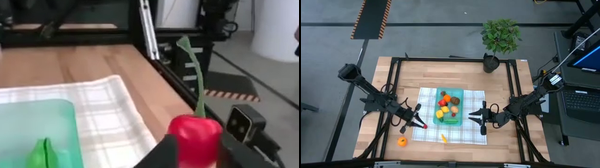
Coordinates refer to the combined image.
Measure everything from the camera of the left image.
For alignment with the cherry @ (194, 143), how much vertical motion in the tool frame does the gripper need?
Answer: 0.002 m up
